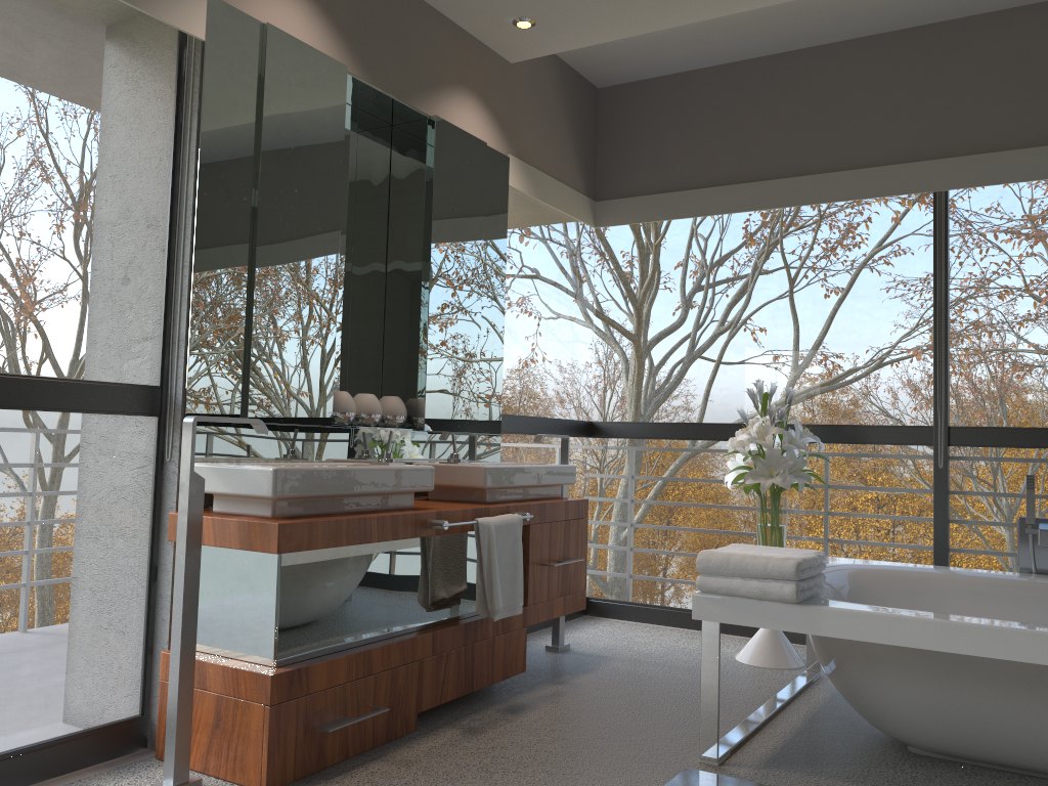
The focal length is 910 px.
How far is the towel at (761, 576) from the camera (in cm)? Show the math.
Opposite edges: (695, 566), (825, 578)
Actual size: about 40.1 cm
Size in pixels = sqrt((825 - 695)^2 + (578 - 566)^2) = 131 px
Distance = focal length * actual size / size in pixels = 910 * 40.1 / 131 = 278.6 cm
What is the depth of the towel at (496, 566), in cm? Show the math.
Opposite edges: (499, 514), (499, 619)
Actual size: about 37.2 cm
Size in pixels = 619 - 514 = 105 px
Distance = focal length * actual size / size in pixels = 910 * 37.2 / 105 = 322.4 cm
